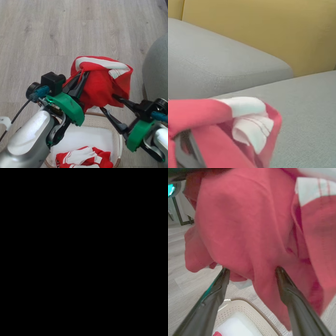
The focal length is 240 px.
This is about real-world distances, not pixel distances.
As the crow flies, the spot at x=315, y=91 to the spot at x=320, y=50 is 0.5 m.
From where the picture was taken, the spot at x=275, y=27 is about 1.4 m away.
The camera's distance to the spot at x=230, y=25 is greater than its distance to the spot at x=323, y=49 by 0.3 m.
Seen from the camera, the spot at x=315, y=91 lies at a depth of 0.9 m.
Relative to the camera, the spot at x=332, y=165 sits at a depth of 0.5 m.
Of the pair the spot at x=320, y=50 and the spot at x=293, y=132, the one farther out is the spot at x=320, y=50.
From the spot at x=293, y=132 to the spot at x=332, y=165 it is 0.1 m.
